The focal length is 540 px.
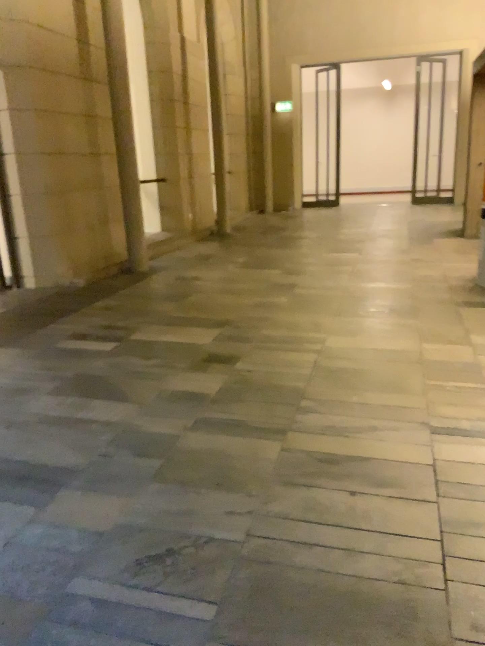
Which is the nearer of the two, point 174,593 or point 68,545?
point 174,593

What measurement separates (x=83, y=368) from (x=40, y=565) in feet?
5.44

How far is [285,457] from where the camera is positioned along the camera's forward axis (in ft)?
7.25

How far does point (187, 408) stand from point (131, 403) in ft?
0.98

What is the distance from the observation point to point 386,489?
1.96m

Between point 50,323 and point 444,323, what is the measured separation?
292 centimetres

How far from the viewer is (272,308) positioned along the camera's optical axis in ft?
14.0

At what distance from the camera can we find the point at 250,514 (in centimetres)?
185

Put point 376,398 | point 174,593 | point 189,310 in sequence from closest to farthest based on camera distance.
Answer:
point 174,593 → point 376,398 → point 189,310

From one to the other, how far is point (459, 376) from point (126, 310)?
255cm

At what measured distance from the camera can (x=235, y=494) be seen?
6.44ft

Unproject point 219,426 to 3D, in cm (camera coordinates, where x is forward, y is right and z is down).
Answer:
(249, -10, 51)

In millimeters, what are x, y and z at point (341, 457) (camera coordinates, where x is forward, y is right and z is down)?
(2195, 403, 571)

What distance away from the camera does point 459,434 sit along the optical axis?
236cm

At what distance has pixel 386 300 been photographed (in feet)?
14.6

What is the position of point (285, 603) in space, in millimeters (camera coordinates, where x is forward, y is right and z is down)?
(1477, 120, 784)

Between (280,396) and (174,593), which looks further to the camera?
(280,396)

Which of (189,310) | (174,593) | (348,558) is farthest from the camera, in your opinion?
(189,310)

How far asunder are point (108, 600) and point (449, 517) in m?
1.11

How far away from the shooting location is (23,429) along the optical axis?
252 cm

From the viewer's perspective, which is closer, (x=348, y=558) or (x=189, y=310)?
(x=348, y=558)

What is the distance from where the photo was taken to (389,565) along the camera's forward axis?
5.25 feet

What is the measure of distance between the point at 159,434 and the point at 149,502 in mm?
521
